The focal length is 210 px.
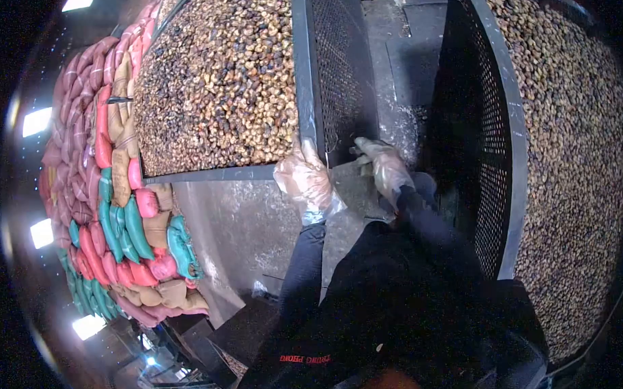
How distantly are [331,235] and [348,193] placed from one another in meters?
0.364

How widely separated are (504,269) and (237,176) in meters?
0.742

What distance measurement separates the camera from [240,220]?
2.082 metres

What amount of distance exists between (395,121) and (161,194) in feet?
10.312

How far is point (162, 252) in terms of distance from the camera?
2.627 metres

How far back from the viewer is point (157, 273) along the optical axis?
8.230 feet

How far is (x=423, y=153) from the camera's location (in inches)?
43.69

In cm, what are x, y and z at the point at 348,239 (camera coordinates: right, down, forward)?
(27.9, 33.8, 152.8)

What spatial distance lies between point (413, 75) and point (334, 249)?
1.368m

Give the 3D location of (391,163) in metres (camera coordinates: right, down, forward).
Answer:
(0.175, -0.069, 0.434)

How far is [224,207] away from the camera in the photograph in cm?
218.4

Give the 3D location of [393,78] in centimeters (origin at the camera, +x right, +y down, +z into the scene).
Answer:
(49.9, -72.7, 108.0)

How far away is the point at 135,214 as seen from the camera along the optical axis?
2.169m

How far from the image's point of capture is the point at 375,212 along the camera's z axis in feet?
4.625

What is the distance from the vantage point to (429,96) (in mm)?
1005

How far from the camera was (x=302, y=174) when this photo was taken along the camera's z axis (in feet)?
1.336

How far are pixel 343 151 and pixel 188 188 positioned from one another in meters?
2.709
